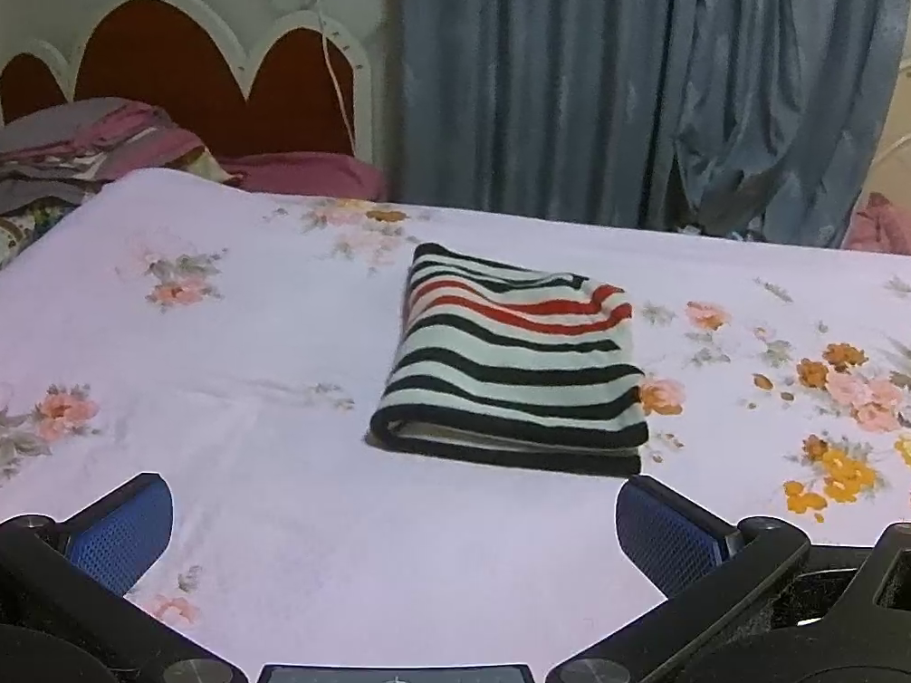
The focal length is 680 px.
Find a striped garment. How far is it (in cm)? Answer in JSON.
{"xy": [515, 367], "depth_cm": 56.8}
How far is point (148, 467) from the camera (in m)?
0.497
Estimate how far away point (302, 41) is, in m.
1.865
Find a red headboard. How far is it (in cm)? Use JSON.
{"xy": [189, 72], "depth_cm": 196.4}
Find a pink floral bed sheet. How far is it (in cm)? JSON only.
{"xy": [234, 417], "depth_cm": 55.7}
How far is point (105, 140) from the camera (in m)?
1.536
